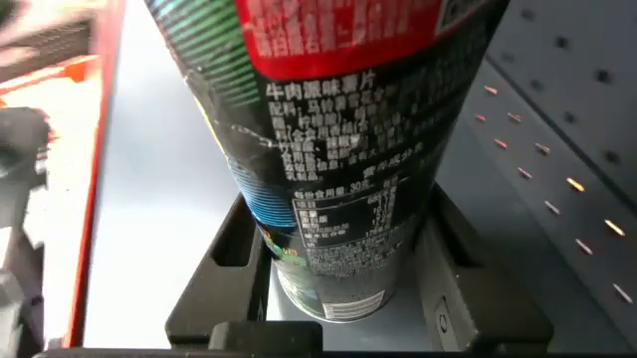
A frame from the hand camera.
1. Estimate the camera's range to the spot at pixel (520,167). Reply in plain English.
The spot at pixel (520,167) appears at a camera distance of 18.9 centimetres.
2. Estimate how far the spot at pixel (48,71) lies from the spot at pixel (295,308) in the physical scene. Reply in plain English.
The spot at pixel (295,308) and the spot at pixel (48,71) are 68.3 centimetres apart.
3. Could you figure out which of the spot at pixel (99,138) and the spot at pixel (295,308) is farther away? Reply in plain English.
Between the spot at pixel (99,138) and the spot at pixel (295,308), the more distant from the lens is the spot at pixel (99,138).
